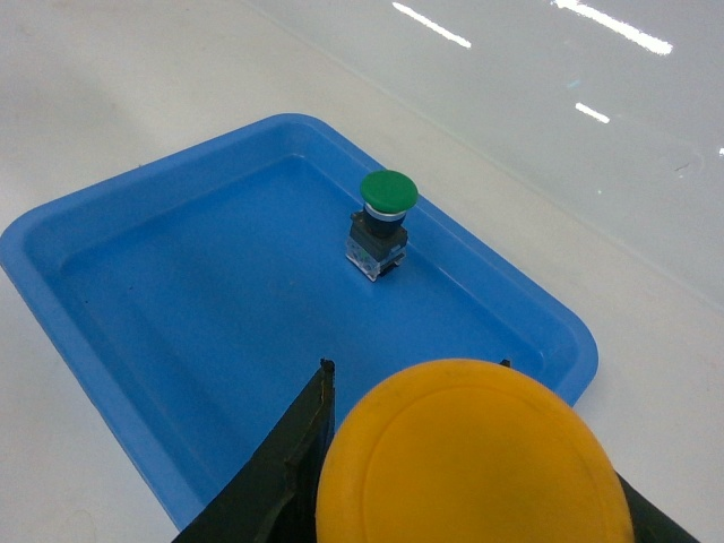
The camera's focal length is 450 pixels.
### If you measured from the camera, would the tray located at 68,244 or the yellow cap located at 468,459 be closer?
The yellow cap is in front.

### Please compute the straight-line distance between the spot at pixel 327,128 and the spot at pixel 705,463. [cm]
~38.3 centimeters

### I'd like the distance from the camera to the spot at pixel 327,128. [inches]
Approximately 15.8 inches.

